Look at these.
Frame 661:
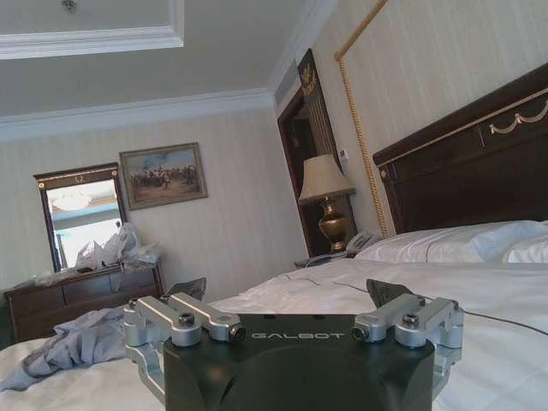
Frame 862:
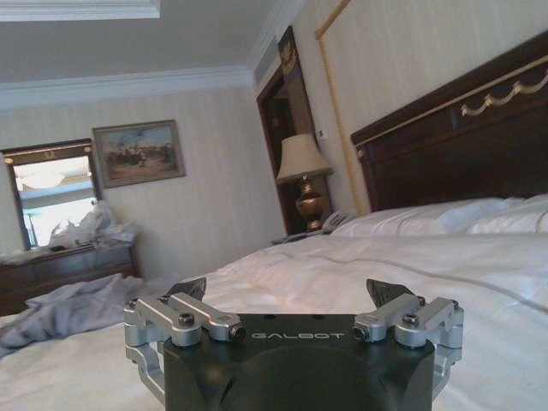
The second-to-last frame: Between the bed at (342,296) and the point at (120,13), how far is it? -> 8.5 feet.
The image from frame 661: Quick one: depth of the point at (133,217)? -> 11.2 feet.
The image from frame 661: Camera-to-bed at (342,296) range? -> 2.7 feet.
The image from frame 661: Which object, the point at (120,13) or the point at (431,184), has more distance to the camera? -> The point at (120,13).
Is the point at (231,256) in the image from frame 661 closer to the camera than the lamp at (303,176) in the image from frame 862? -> No.
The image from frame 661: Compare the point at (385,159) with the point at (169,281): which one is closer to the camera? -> The point at (385,159).
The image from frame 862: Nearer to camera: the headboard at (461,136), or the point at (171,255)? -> The headboard at (461,136).
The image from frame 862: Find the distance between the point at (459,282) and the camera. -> 1.6 feet.
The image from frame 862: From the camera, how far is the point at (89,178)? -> 10.6 feet.
